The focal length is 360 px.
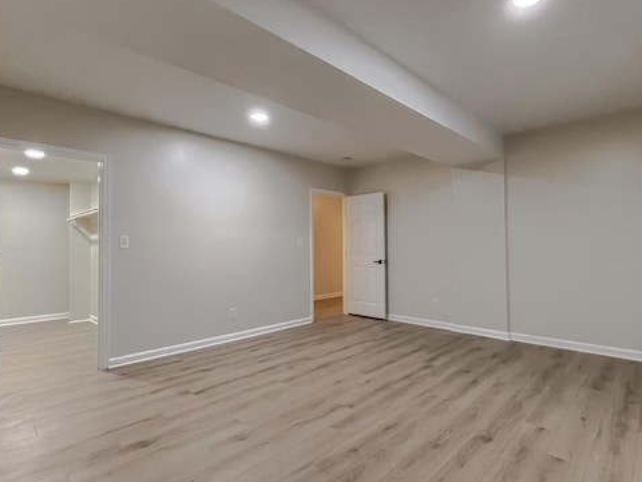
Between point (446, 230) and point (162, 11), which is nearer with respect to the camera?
point (162, 11)

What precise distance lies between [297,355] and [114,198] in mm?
2550

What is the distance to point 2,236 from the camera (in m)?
6.52

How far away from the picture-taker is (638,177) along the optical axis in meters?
3.47

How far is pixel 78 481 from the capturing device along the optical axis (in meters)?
2.06

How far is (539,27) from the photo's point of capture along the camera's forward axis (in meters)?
2.20

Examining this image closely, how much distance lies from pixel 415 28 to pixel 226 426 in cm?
297

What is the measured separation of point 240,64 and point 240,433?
7.80ft

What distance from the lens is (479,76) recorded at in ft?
9.59

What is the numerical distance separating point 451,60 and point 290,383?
303 centimetres

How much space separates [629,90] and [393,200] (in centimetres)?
335

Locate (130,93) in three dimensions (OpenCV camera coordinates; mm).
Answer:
(-1692, -1338, 3381)

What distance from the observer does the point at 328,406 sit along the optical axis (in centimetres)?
280

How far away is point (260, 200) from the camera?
5.22 meters

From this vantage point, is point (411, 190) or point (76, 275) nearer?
point (411, 190)

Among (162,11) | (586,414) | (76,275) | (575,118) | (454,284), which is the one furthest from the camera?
(76,275)

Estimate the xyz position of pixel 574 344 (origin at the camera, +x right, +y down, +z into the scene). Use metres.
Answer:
(2.95, 1.20, 3.93)

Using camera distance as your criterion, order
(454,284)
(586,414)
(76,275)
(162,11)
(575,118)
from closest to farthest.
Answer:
(162,11) → (586,414) → (575,118) → (454,284) → (76,275)

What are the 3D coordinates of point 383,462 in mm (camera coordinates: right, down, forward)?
(364, 1252, 2049)

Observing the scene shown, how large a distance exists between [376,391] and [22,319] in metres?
6.45

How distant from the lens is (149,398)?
3.11m

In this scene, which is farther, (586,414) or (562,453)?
(586,414)

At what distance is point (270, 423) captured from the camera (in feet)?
8.44
